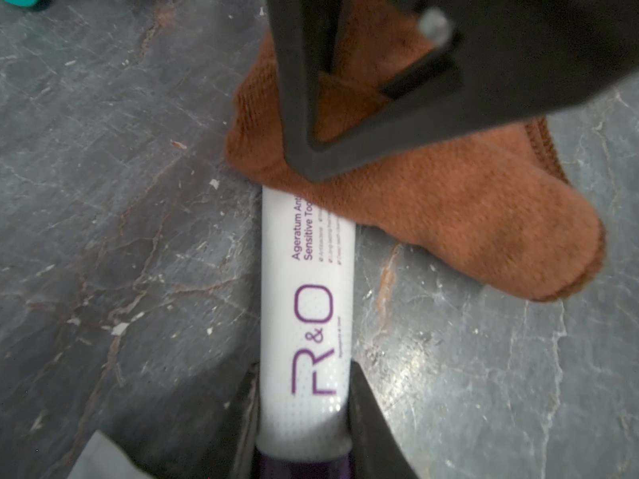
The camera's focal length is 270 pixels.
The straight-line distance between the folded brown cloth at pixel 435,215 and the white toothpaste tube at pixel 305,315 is 5.4cm.
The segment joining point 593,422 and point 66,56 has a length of 28.1cm.
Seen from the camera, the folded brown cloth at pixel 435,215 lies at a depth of 9.5cm.
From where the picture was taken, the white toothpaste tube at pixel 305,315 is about 8.1cm away.
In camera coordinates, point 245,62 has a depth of 14.0cm.
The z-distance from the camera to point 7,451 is 7.6cm.
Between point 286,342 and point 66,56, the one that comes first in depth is point 286,342.
